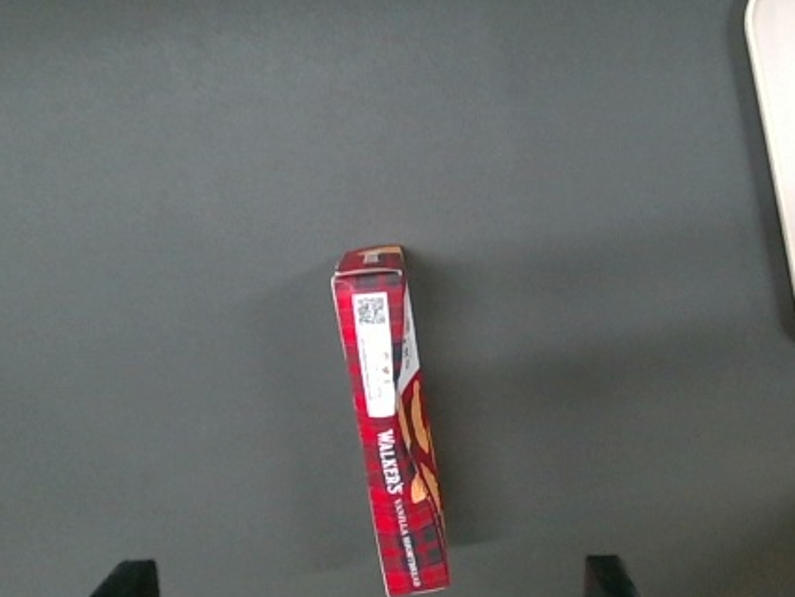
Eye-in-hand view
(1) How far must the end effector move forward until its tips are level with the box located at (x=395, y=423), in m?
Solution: 0.268
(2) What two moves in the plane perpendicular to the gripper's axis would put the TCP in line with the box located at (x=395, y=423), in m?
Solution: 0.001 to the left / 0.049 down
